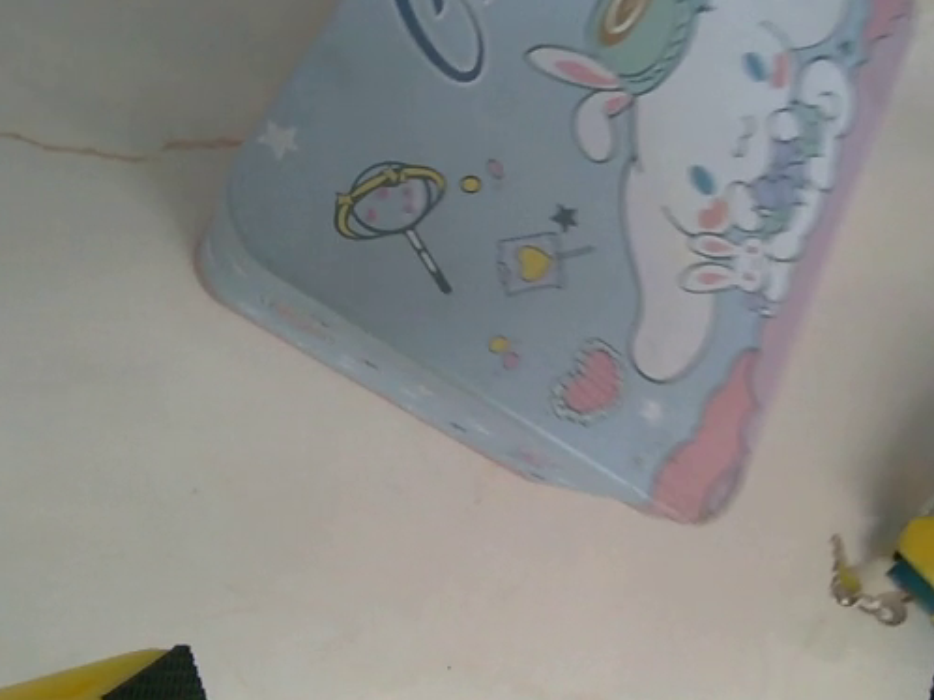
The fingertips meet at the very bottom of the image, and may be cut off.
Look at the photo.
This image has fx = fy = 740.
I'd like the distance from the camera to the tiny key @ 848,573.
A: 63 centimeters B: 31 centimeters C: 128 centimeters
B
is the tiny key @ 848,573 on the gripper's right side
A: No B: Yes
B
